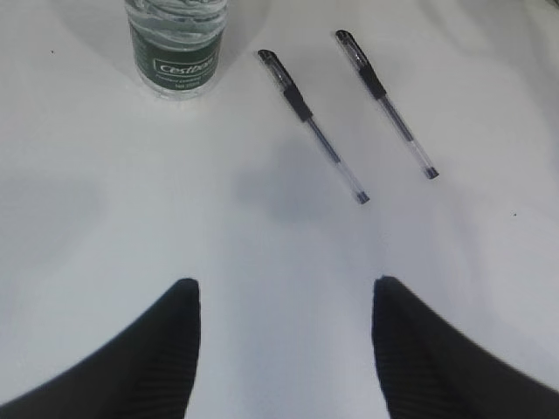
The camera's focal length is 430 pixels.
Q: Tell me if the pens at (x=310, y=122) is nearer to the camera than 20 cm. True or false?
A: false
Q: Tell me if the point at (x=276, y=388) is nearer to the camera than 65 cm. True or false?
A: true
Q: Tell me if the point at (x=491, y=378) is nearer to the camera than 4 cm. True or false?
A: false
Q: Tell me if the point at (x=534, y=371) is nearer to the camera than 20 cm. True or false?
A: false
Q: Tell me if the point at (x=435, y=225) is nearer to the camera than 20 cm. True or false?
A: false
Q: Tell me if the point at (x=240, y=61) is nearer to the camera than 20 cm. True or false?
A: false
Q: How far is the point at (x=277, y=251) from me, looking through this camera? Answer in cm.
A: 32.6 cm
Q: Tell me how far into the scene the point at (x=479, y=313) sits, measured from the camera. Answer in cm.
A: 35.3 cm
